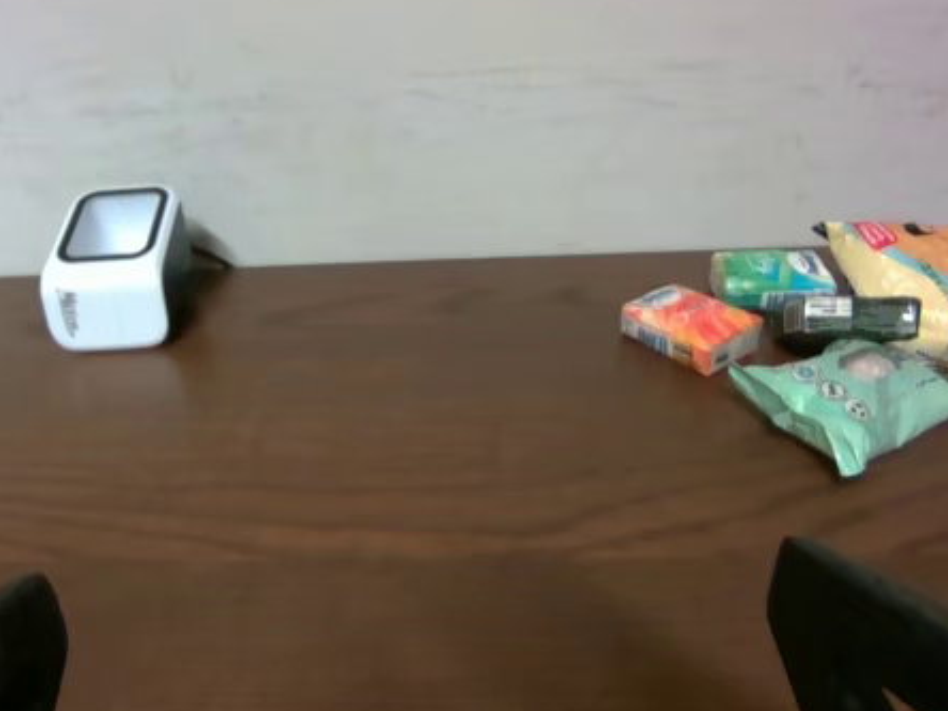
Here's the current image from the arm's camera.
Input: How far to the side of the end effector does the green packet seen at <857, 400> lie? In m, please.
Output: About 0.23 m to the right, I think.
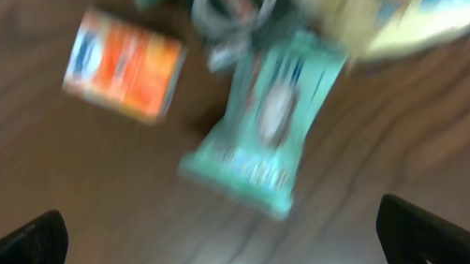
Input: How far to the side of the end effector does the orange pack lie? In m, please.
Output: About 0.06 m to the left, I think.
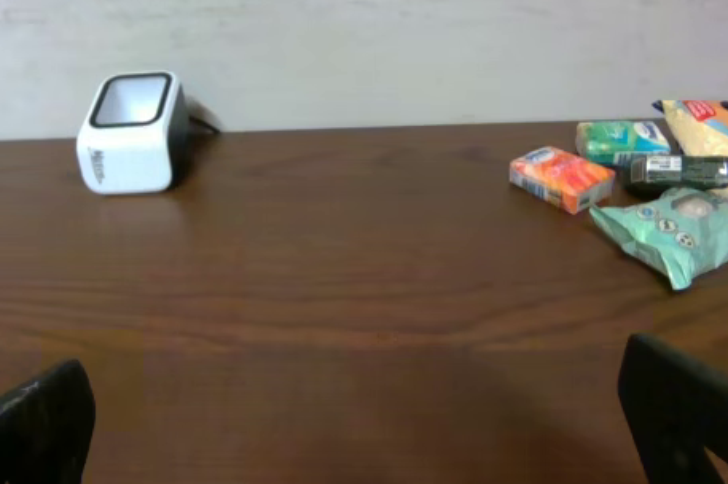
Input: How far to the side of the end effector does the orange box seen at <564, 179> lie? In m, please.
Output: About 0.18 m to the right, I think.
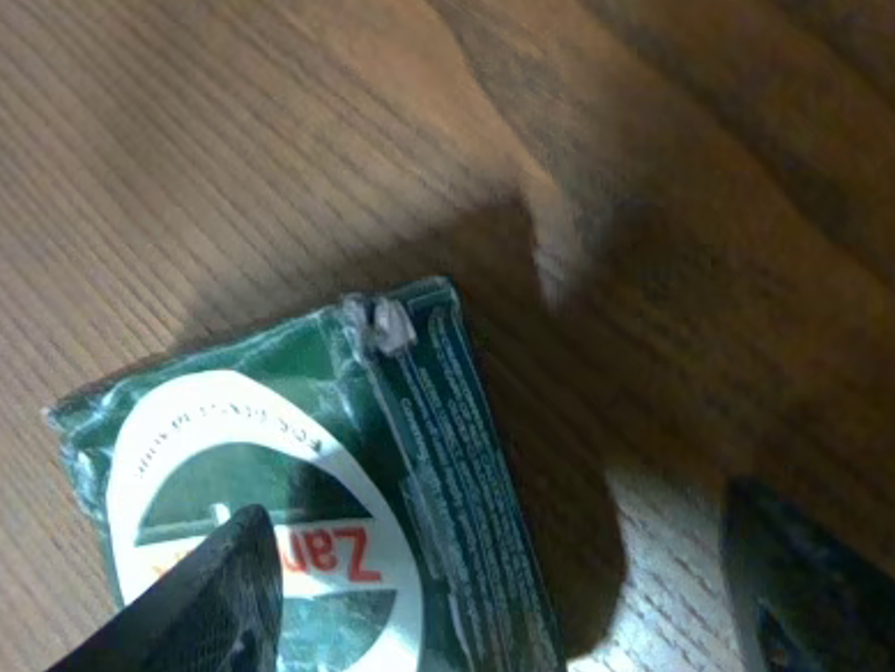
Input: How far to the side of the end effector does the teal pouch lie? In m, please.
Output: About 0.02 m to the left, I think.
